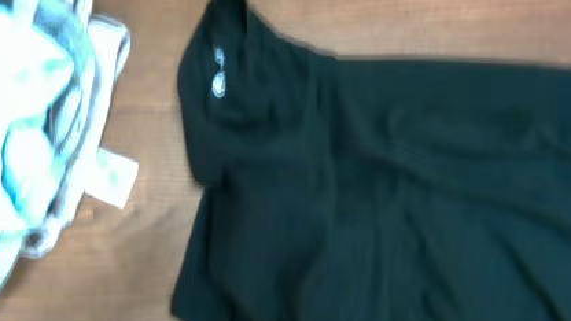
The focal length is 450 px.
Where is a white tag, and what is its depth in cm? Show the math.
Pixel: (110, 179)
Opposite edges: (102, 199), (120, 155)
Size in the image = √((120 − 102)² + (199 − 155)²) = 48 px
True size ≈ 4.1 cm
Distance from the camera = focal length × true size / size in the image = 450 × 4.1 / 48 = 38.4 cm
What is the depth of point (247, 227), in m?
0.34
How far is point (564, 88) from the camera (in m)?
0.41
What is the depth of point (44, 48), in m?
0.29
